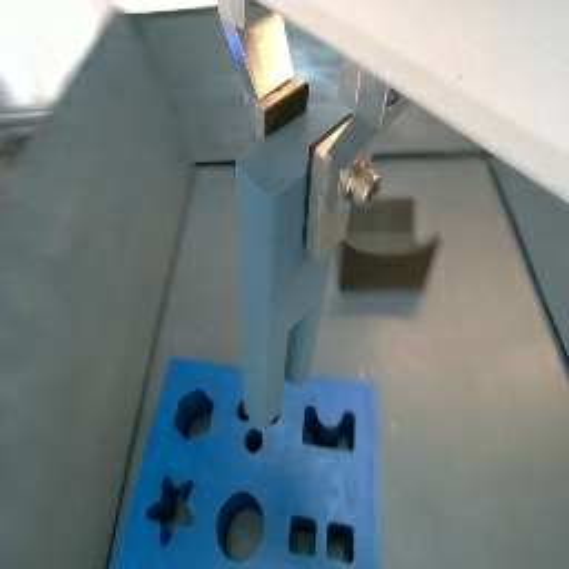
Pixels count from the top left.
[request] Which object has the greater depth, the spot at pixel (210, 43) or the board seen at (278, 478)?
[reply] the spot at pixel (210, 43)
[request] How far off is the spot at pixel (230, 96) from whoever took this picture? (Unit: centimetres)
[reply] 62.7 cm
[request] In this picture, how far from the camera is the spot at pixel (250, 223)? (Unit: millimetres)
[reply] 131 mm
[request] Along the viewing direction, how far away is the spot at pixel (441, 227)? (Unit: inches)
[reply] 21.0 in
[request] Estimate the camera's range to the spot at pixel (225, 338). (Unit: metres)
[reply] 0.463 m
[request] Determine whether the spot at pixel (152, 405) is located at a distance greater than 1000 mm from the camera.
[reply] no
